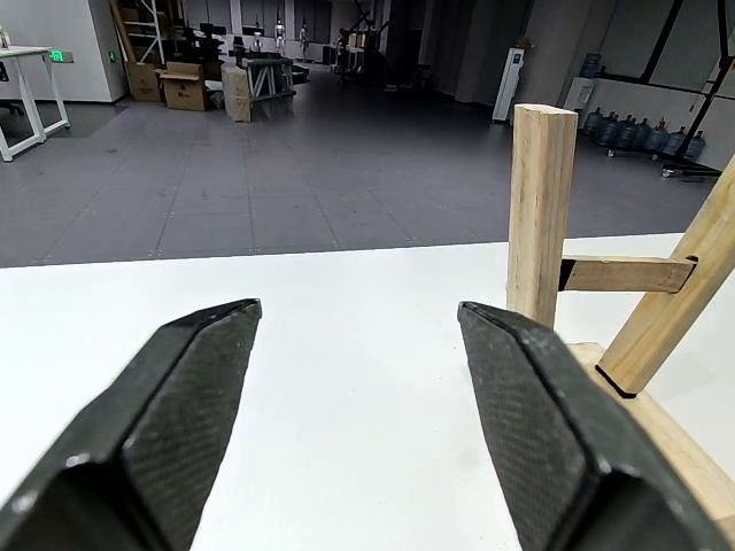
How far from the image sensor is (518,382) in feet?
0.214

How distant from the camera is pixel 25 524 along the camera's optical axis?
0.152 feet

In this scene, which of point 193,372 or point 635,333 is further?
point 635,333

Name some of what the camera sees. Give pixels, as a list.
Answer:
- leg (541,211)

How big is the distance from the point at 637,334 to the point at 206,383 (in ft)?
1.179

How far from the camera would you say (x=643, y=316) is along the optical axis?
0.301 meters

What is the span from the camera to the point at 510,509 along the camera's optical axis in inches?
2.80

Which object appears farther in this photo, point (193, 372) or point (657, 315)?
point (657, 315)

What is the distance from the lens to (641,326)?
0.304m

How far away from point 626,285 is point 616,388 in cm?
12.7

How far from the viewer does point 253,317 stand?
0.313ft

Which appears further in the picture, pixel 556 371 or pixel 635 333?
pixel 635 333

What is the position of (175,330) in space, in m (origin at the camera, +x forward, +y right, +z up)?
(0.070, -0.038, -0.007)

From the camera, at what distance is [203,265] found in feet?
1.496

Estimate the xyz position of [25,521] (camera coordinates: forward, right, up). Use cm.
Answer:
(4.6, -4.7, -3.1)

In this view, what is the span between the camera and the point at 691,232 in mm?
270

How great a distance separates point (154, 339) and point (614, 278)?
29.4 cm

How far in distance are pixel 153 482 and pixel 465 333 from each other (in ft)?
0.245
